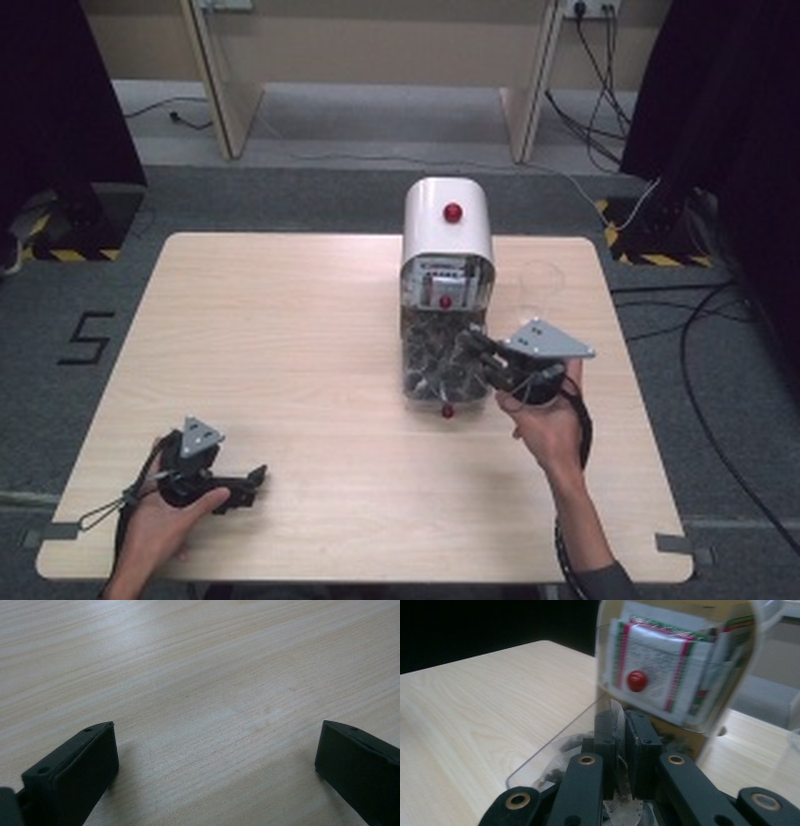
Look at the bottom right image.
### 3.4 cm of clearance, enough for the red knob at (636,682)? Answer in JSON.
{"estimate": true}

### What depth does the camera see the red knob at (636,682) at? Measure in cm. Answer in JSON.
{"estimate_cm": 15.9}

